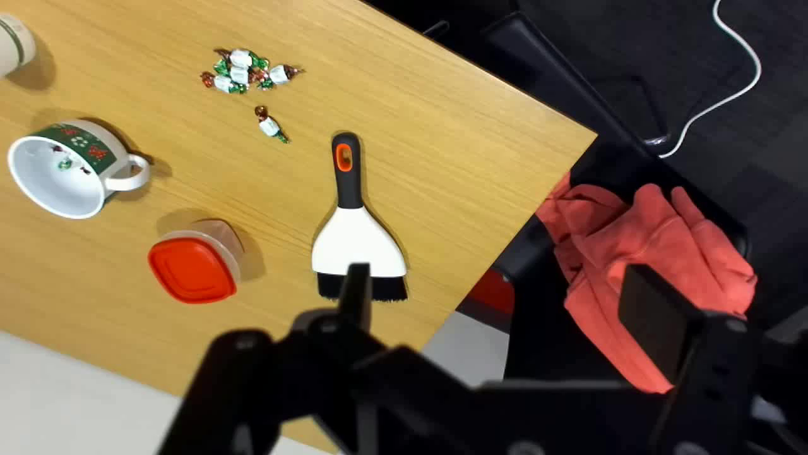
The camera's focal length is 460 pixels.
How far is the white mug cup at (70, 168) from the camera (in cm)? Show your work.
True size ≈ 14.9 cm
Endpoints: (26, 195), (119, 139)
Size in the image = √((119 - 26)² + (195 - 139)²) = 109 px
Depth = focal length × true size / size in the image = 460 × 14.9 / 109 = 62.9 cm
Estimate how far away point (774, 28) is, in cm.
116.6
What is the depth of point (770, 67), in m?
1.220
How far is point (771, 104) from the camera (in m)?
1.276
